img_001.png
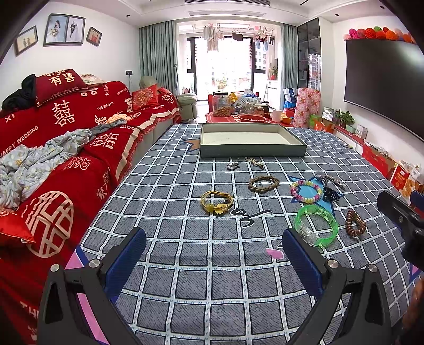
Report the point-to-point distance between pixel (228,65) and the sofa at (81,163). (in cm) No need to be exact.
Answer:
Looks like 465 centimeters.
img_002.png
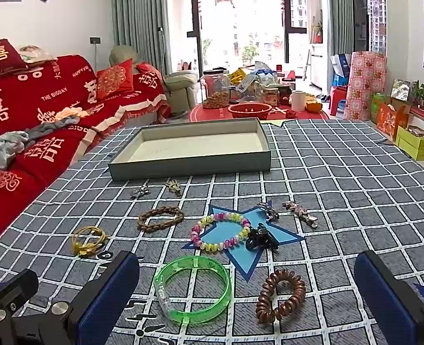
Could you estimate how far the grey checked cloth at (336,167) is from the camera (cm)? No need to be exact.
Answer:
Depth: 42 centimeters.
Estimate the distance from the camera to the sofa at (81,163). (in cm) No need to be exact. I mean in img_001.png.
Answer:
It's 67 centimeters away.
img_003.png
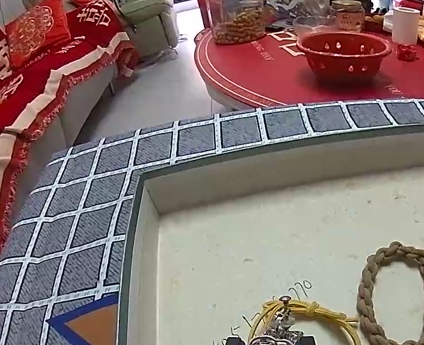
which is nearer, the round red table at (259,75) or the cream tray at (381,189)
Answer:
The cream tray is nearer.
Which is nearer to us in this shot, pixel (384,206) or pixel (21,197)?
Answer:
Pixel (384,206) sits closer.
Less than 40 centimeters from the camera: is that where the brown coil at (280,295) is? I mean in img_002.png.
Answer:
Yes
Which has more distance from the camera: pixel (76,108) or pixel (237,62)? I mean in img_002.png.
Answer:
Pixel (237,62).
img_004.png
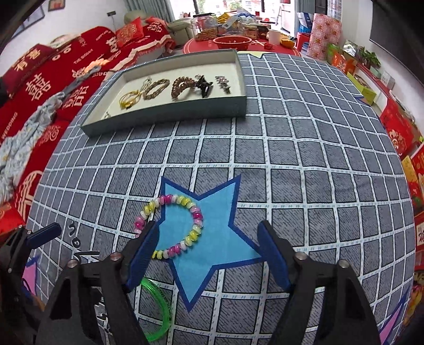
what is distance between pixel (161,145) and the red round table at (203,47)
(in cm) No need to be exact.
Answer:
The distance is about 88 centimeters.
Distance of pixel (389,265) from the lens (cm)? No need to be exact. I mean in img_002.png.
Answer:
Looks like 21 centimeters.
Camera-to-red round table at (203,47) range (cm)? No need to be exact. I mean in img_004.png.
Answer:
71 centimeters.
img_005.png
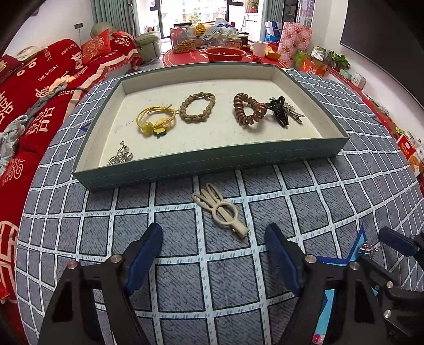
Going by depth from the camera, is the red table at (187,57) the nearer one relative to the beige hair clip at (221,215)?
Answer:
No
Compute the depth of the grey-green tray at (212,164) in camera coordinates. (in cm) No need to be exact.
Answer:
Looks like 14 centimeters.
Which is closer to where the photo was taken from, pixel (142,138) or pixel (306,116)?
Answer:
It looks like pixel (142,138) is nearer.
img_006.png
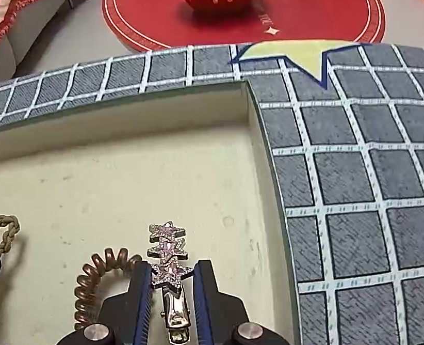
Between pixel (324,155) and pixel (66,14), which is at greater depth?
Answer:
Pixel (66,14) is the more distant one.
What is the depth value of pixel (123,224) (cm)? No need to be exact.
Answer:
Somewhere near 18 centimeters.
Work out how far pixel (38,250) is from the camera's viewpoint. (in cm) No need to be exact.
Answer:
Close to 17 centimeters.
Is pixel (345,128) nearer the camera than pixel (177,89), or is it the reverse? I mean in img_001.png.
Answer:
Pixel (345,128) is closest.
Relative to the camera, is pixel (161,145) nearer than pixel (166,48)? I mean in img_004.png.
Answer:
Yes
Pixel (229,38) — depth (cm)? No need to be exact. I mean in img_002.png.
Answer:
Depth: 438 centimeters.
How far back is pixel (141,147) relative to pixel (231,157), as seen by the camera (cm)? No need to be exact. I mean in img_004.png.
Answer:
Just about 3 centimeters.
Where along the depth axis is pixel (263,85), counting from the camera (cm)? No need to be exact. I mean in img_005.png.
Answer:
26 centimeters.
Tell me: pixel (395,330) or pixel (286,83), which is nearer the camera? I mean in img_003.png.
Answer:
The nearer one is pixel (395,330).
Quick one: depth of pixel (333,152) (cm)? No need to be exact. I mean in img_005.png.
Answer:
Roughly 16 centimeters from the viewpoint.
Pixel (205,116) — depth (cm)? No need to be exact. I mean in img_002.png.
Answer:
Close to 126 centimeters.
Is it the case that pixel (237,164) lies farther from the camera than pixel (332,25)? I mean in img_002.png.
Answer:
No
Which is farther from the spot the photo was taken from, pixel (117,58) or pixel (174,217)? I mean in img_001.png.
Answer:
That would be pixel (117,58).
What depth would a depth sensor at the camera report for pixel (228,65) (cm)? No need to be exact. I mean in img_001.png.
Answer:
Its depth is about 383 centimeters.
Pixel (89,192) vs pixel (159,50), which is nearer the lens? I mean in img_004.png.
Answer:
Going with pixel (89,192).
